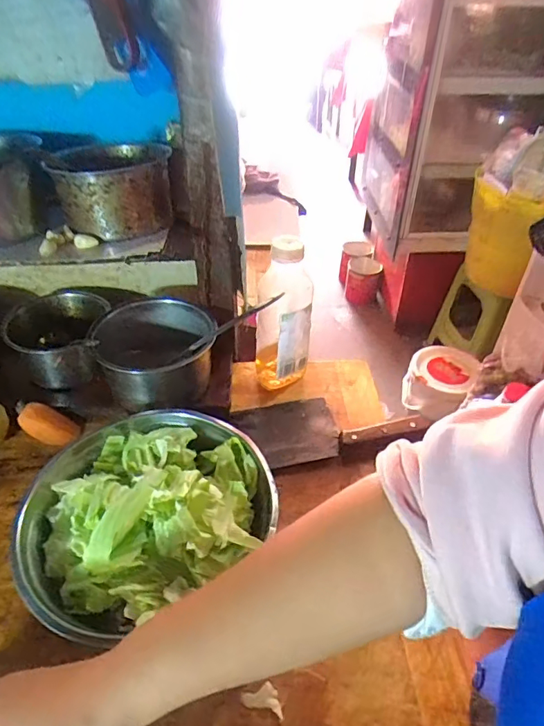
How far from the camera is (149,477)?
477mm

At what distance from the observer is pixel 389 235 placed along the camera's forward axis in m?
1.731

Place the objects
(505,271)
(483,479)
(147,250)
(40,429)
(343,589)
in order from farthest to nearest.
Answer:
1. (505,271)
2. (40,429)
3. (147,250)
4. (343,589)
5. (483,479)

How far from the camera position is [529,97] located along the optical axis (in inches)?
61.88

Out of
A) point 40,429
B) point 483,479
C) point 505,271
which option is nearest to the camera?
point 483,479

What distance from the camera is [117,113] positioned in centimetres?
56.3

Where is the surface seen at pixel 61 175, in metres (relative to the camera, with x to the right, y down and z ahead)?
(-0.208, -0.185, 0.493)

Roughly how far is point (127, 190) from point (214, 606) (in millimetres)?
387

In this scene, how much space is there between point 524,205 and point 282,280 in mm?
1040

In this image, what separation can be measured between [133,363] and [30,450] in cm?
16.2

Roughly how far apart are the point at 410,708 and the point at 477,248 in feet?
4.507

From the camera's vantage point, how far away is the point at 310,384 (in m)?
0.690

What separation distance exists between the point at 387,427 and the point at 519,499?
362 millimetres

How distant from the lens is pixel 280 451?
0.600 metres

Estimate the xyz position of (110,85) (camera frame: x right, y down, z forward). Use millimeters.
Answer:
(-175, -301, 540)

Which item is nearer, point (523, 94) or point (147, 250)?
point (147, 250)

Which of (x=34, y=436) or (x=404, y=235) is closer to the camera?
(x=34, y=436)

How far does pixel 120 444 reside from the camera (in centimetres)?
54.9

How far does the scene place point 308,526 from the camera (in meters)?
0.318

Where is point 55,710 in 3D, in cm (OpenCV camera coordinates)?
(-12.0, 19.3, 27.7)

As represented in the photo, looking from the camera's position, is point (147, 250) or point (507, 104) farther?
point (507, 104)

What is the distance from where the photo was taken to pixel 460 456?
0.867 ft

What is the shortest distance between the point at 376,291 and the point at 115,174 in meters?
1.756
